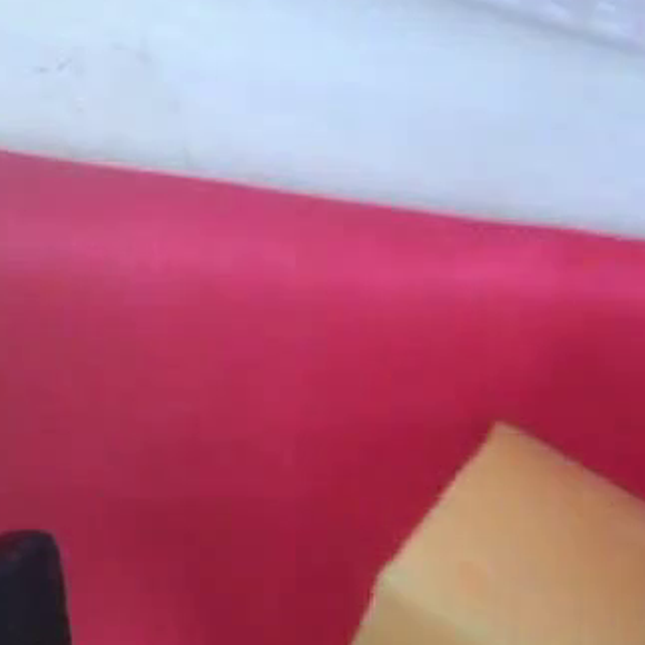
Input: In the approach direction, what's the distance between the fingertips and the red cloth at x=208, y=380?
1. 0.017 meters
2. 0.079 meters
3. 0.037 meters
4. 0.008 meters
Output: 3
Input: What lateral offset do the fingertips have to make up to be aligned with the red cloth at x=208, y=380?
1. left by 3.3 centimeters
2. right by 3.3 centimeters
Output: 1
